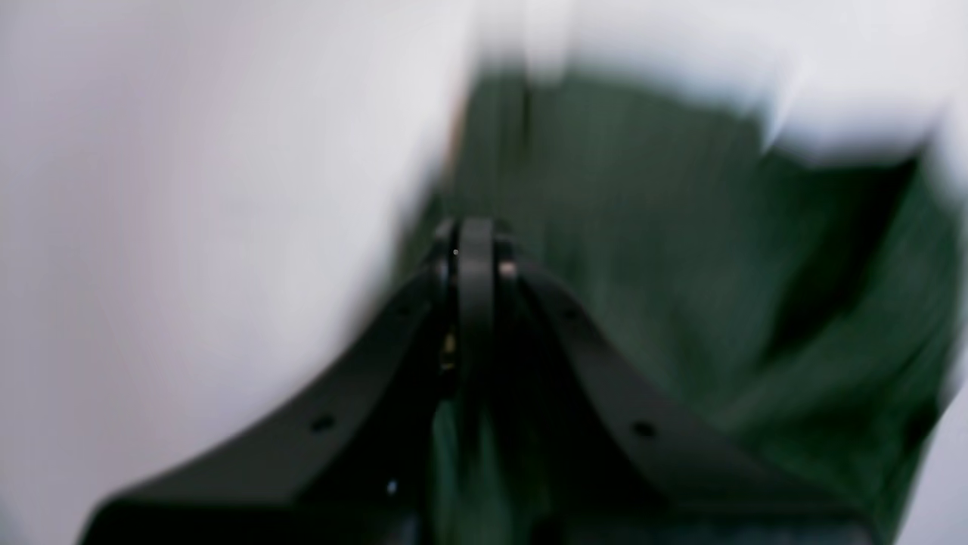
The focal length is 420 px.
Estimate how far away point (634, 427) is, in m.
0.057
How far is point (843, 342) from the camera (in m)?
0.164
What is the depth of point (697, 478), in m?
0.047
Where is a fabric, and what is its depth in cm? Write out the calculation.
Position in the image: (758, 269)
Edge pixels: (467, 110), (945, 370)
Apparent span = sqrt((945 - 467)^2 + (370 - 110)^2) = 544 px
Actual span ≈ 22.1 cm
Depth = focal length * actual span / apparent span = 420 * 22.1 / 544 = 17.1 cm
